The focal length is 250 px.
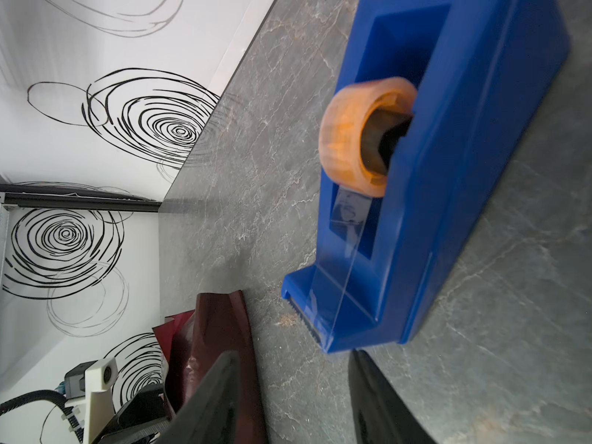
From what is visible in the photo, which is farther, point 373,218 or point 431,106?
point 373,218

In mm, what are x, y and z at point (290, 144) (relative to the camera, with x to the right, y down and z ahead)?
(-6, -73, 253)

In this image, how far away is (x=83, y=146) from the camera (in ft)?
1.881

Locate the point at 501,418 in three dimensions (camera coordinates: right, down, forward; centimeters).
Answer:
(9.6, 8.6, 11.7)

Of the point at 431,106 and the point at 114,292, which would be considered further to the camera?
the point at 114,292

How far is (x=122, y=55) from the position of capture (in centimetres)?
37.4

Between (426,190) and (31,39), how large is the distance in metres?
0.530

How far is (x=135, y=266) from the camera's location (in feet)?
2.699

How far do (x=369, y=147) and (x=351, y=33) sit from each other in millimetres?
52

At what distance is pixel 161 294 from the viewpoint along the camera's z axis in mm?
773

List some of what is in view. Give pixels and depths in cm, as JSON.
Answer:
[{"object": "dispenser", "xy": [445, 192], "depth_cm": 9.8}]

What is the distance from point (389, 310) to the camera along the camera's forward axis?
4.77 inches

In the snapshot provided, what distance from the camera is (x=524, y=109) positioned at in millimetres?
102

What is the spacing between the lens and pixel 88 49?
1.182 ft

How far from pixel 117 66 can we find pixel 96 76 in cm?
4.7

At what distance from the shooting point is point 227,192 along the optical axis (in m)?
0.379

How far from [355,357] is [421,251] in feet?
0.170

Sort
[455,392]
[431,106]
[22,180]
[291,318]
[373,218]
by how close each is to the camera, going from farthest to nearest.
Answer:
[22,180] > [291,318] > [455,392] > [373,218] > [431,106]
